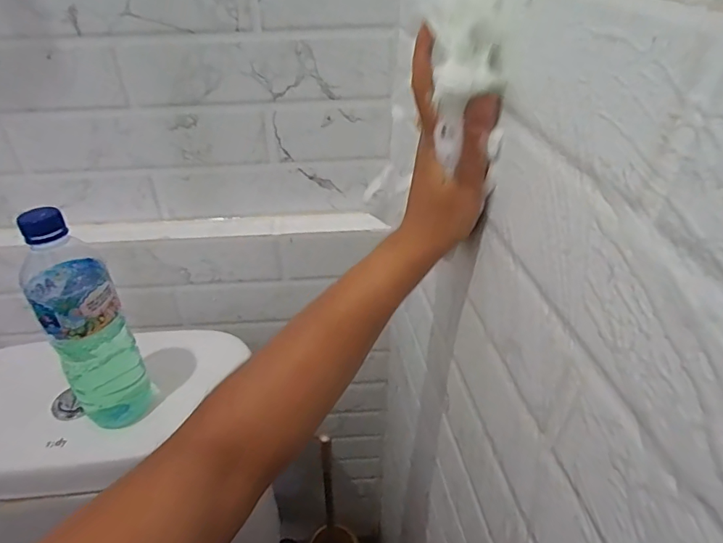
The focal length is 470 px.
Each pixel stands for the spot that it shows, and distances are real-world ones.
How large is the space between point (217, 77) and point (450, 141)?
0.34 meters

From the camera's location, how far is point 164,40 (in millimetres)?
491

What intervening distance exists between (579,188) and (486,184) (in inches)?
3.66

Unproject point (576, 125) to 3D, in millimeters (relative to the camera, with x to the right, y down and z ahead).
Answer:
(101, -68, 224)

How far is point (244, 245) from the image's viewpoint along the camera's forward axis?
2.007ft

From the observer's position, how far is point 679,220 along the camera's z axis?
0.565ft

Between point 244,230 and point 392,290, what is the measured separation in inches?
12.82

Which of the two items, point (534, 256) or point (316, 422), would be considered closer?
point (534, 256)

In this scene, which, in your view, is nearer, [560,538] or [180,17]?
[560,538]

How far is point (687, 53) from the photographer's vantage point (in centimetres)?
16.3

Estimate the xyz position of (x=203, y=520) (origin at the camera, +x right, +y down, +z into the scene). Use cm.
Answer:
(-9.7, 15.2, 28.3)

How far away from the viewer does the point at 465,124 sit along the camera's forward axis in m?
0.30

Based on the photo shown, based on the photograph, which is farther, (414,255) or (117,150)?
(117,150)

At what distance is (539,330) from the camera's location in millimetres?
273

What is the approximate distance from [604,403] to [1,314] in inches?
30.88

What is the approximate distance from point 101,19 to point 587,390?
1.817ft

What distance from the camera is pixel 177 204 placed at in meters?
0.60

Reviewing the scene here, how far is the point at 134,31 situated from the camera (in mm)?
487

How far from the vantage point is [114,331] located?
1.408 ft

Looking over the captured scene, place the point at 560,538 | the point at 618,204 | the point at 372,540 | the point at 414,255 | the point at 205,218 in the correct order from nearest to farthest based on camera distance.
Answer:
the point at 618,204 < the point at 560,538 < the point at 414,255 < the point at 205,218 < the point at 372,540

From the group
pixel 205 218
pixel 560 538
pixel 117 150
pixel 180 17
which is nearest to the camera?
pixel 560 538

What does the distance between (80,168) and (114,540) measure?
472 mm

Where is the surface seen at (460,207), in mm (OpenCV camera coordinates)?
(67, -43, 323)
